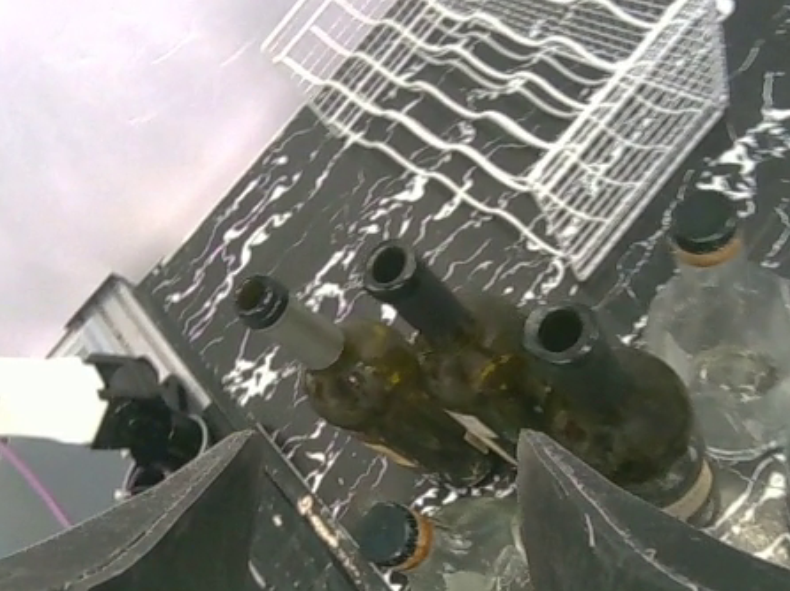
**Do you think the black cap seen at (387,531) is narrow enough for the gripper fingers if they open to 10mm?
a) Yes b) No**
b

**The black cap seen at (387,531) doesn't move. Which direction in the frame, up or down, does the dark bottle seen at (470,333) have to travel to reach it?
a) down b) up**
a

